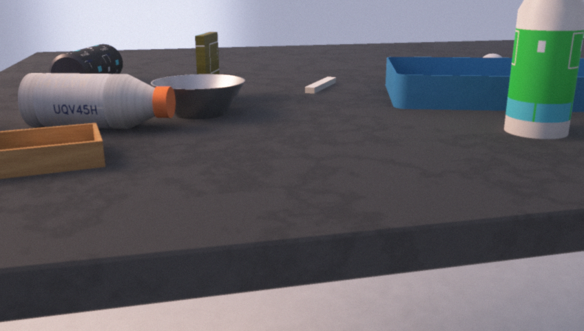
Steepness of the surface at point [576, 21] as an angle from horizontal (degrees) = 90
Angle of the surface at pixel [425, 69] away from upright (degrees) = 0
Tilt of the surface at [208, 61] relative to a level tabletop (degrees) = 90
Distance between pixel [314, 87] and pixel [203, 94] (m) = 0.20
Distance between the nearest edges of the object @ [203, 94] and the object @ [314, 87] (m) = 0.12
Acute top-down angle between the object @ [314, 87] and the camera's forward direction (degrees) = 22
